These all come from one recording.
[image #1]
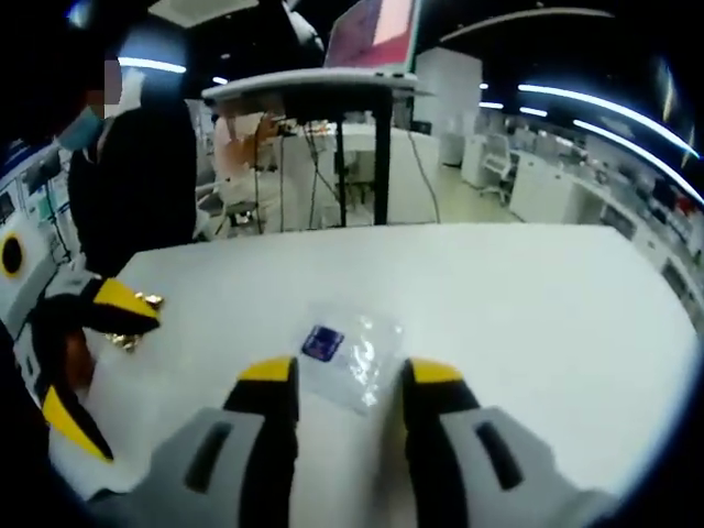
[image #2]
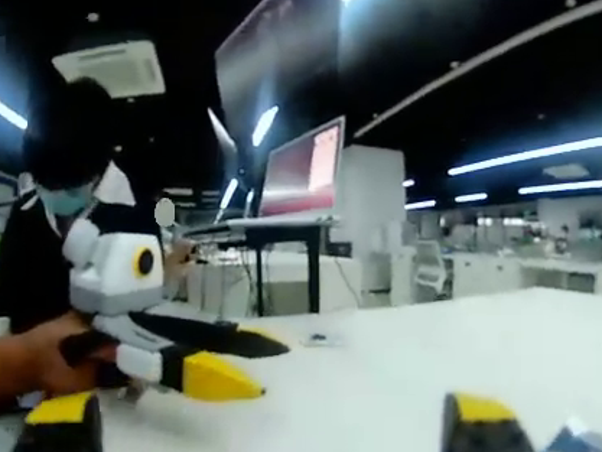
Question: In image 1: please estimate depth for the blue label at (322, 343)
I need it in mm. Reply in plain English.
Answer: Somewhere near 135mm.

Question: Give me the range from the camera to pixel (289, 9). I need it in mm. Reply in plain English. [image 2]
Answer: Maybe 686mm.

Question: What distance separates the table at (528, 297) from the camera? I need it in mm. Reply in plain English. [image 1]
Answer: Roughly 162mm.

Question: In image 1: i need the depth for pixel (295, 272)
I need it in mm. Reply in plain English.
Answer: Maybe 198mm.

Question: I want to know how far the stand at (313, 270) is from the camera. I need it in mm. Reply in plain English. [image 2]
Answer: The depth is 860mm.

